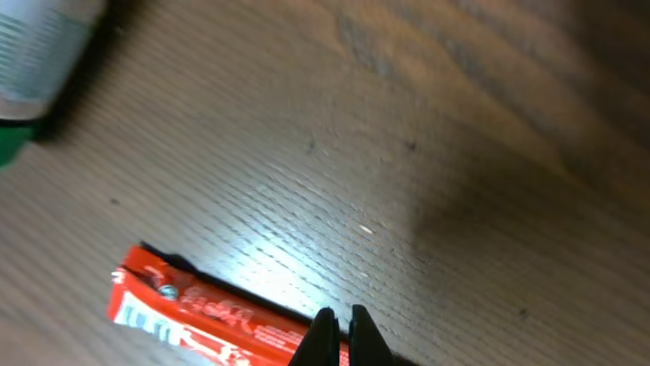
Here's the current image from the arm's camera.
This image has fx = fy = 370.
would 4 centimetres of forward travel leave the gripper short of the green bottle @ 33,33 Yes.
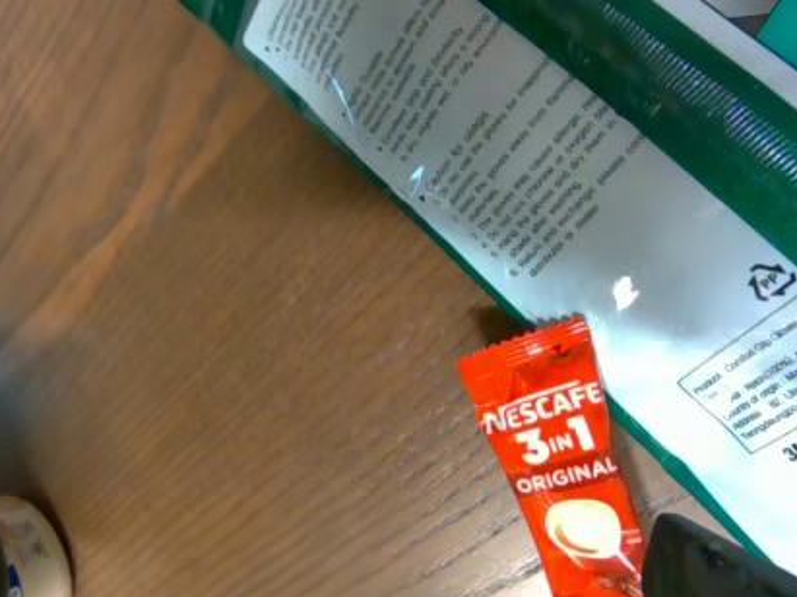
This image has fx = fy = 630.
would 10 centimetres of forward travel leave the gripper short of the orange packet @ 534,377 No.
